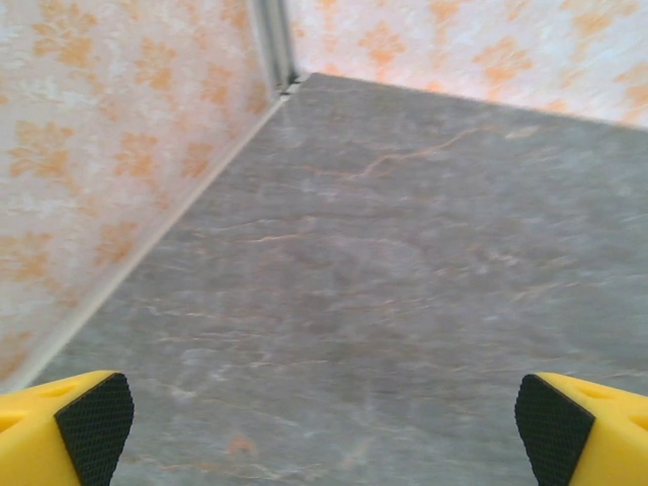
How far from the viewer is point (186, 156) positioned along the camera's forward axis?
0.474 metres

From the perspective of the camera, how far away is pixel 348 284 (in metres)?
0.327

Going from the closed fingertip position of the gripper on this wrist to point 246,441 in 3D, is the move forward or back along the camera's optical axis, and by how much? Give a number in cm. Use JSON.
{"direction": "forward", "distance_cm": 16.7}

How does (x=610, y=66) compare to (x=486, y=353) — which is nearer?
(x=486, y=353)

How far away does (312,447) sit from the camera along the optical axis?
254 millimetres

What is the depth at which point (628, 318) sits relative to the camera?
0.283m

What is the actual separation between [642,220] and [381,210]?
22.0cm

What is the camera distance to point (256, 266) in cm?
34.8

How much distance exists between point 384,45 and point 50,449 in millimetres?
520

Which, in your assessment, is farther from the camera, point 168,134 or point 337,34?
point 337,34

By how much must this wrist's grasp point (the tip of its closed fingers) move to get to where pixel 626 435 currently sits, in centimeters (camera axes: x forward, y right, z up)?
(-3.1, 4.8, 0.4)

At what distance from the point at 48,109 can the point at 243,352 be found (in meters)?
0.251

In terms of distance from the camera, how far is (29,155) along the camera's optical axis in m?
0.317

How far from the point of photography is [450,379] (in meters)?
0.271

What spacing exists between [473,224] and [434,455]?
19.4cm

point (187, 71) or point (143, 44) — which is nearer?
point (143, 44)

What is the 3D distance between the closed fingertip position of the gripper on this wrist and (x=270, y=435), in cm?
19.4

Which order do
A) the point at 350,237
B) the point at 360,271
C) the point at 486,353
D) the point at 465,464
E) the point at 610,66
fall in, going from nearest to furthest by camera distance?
1. the point at 465,464
2. the point at 486,353
3. the point at 360,271
4. the point at 350,237
5. the point at 610,66

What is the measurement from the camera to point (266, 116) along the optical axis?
506 millimetres

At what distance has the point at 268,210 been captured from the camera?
1.279 ft

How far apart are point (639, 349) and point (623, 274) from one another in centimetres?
6.2

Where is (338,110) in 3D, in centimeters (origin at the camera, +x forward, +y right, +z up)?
(48.0, 2.4, 16.1)

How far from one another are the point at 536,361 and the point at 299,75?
0.475 metres

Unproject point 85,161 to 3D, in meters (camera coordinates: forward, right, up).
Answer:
(0.361, -0.213, 0.075)

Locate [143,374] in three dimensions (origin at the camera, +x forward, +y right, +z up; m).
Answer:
(0.298, -0.132, -0.098)

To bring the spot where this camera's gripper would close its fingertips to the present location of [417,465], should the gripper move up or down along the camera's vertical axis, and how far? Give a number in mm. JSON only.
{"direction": "down", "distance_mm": 100}

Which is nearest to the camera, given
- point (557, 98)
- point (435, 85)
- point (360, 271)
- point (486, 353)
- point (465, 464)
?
point (465, 464)
